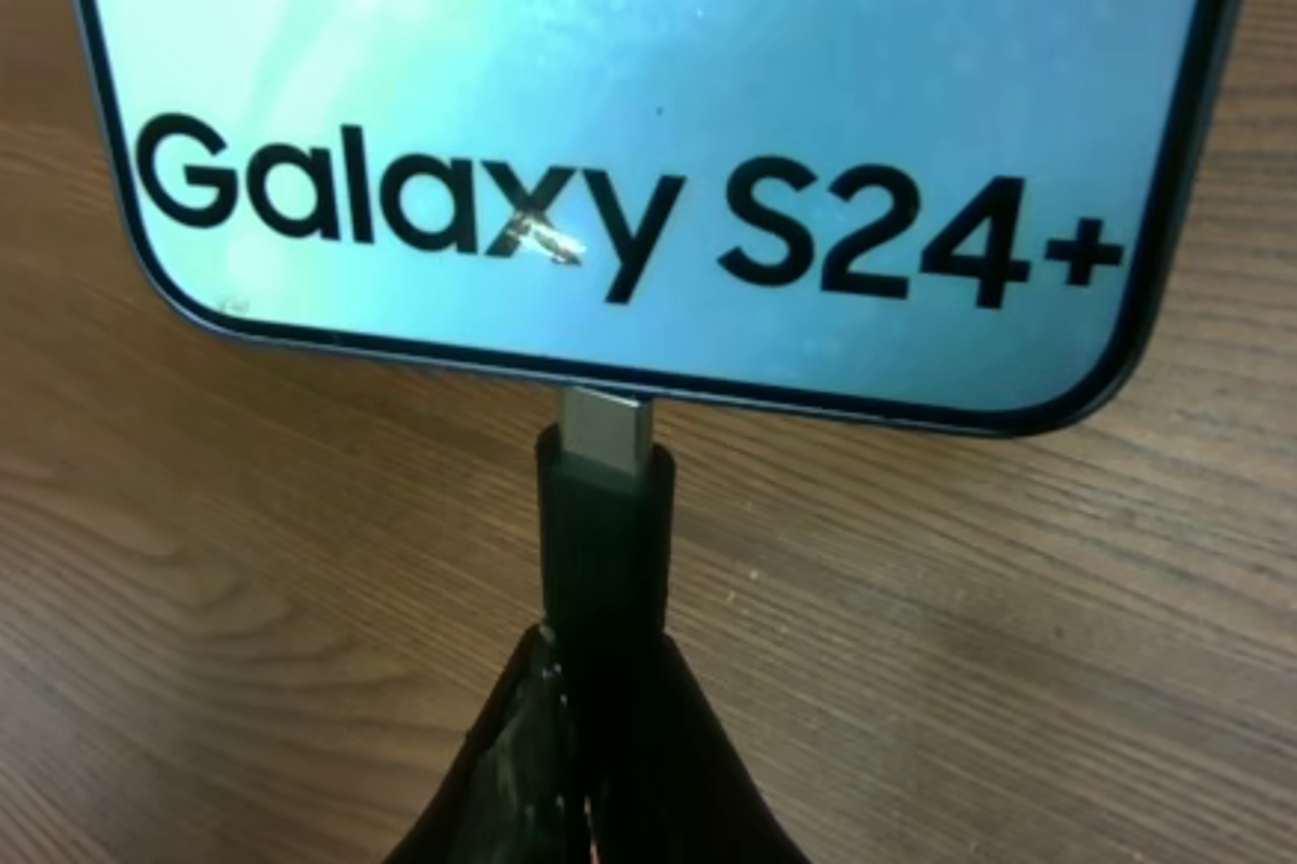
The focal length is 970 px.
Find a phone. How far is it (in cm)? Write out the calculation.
Location: (636, 93)
Opposite edges: (105, 115), (1206, 115)
Size in pixels = 1206 − 105 = 1101 px
True size ≈ 7.5 cm
Distance from the camera = focal length × true size ÷ size in pixels = 970 × 7.5 ÷ 1101 = 6.6 cm
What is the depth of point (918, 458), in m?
0.309
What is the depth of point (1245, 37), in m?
0.303
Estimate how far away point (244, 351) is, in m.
0.434
